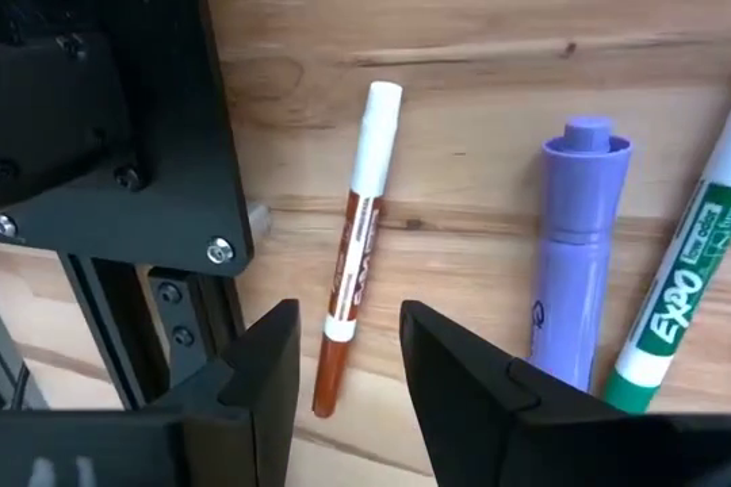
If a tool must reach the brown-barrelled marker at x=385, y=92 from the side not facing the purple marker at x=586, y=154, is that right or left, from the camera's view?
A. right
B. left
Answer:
B.
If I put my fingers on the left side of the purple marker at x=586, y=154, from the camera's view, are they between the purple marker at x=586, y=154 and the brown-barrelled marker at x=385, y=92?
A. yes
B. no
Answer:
A.
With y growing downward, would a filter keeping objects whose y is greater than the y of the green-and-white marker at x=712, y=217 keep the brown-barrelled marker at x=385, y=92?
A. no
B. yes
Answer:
A.
